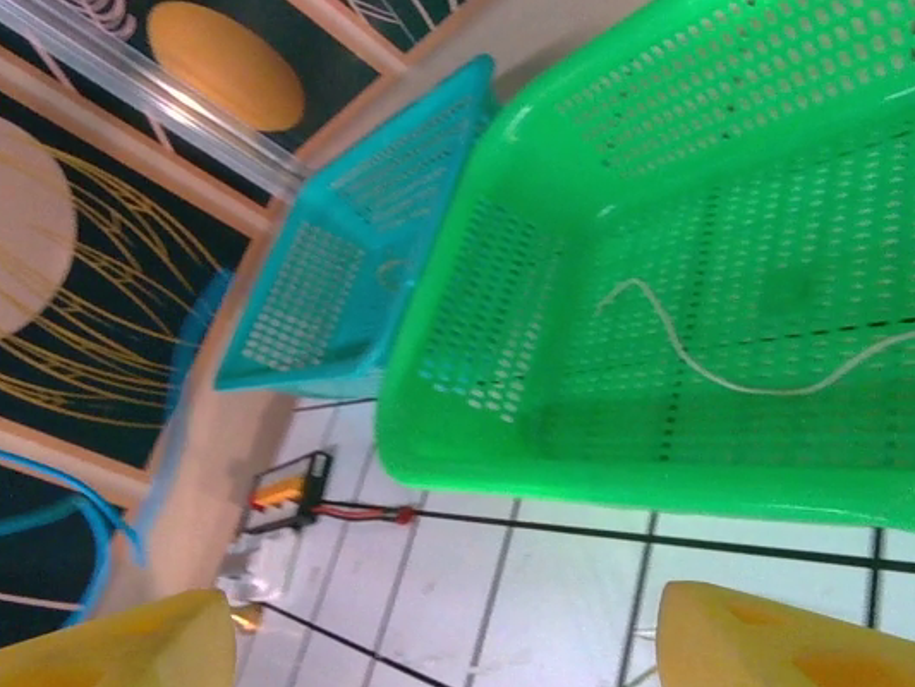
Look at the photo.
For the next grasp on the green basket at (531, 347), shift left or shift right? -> right
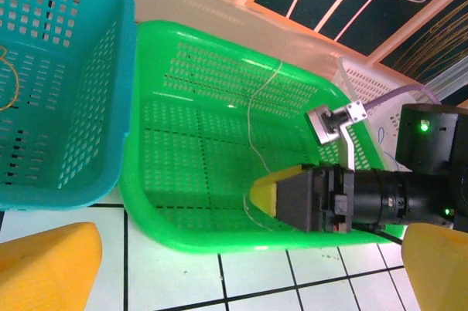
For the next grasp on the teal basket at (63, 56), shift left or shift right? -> left
